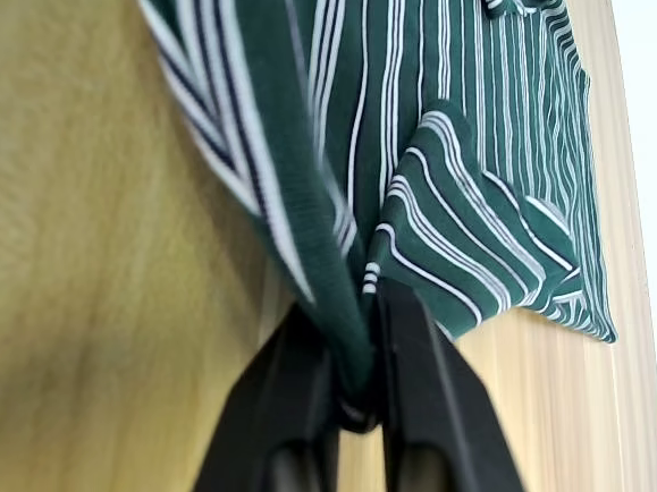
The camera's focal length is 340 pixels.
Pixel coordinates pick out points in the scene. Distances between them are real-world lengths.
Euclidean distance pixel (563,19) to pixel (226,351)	0.421 m
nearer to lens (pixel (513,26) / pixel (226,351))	pixel (226,351)
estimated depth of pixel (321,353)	0.065 m
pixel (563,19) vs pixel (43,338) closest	pixel (43,338)
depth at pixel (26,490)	0.071 m
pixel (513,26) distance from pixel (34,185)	0.309 m
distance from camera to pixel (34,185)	0.079 m
